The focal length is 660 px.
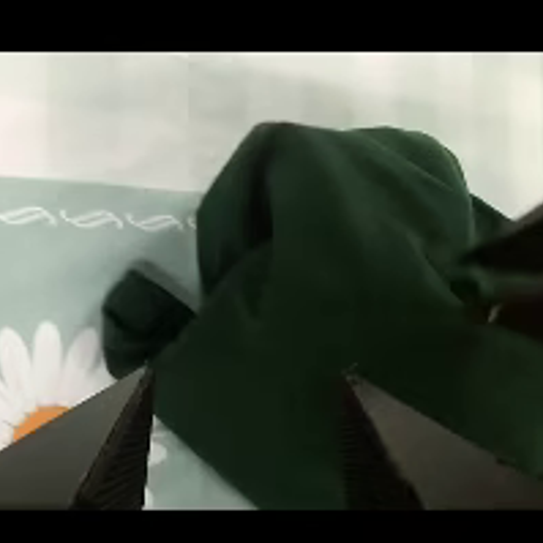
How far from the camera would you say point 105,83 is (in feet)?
1.12

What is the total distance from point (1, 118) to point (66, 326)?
0.10 meters

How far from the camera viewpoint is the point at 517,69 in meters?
0.52

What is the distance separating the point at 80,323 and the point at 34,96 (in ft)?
0.37

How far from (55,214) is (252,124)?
12.9 centimetres

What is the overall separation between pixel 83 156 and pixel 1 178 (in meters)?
0.04

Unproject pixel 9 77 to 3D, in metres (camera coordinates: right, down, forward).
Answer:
(-0.127, -0.094, 0.317)

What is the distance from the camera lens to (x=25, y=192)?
0.32 meters

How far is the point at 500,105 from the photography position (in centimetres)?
50.4

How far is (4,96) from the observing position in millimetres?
314

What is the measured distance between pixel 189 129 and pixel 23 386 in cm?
16.3

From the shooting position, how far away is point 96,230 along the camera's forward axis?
331 mm

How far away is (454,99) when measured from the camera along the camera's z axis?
478 mm

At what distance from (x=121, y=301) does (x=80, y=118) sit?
3.75 inches

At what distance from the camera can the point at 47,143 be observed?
0.32 meters

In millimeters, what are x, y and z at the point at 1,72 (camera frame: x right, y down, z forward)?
(-130, -96, 315)

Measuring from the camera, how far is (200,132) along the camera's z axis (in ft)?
1.21

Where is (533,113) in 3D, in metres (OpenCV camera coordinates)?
(0.205, -0.124, 0.523)

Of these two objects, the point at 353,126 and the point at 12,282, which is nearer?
the point at 12,282
